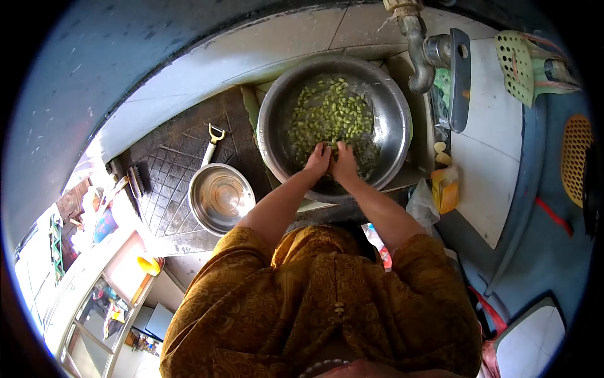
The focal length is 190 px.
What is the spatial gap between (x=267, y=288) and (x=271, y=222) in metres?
0.145

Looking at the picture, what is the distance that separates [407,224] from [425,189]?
0.201m

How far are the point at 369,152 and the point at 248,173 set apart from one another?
365mm

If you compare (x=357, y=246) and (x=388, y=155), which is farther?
(x=388, y=155)

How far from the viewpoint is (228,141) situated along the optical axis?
0.530 m

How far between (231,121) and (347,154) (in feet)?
1.133

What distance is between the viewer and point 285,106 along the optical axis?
48.3cm

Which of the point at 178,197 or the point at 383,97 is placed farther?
the point at 178,197

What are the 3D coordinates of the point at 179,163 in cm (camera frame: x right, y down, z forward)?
(-42.1, -10.1, 55.6)

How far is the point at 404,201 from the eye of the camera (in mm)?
532

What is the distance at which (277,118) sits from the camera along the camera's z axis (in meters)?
0.477

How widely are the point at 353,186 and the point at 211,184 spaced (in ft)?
1.386

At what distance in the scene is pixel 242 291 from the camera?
190mm

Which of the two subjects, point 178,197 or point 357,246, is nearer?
point 357,246

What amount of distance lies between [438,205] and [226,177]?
64.0 cm

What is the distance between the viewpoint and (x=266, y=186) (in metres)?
0.563

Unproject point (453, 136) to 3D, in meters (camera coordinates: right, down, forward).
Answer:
(0.445, -0.167, 0.430)

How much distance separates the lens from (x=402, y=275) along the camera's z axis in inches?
10.01

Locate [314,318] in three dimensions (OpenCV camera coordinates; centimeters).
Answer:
(1.2, 14.3, 18.8)

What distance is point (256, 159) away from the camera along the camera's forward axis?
54.1cm

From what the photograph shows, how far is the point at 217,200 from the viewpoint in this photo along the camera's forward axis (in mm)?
583
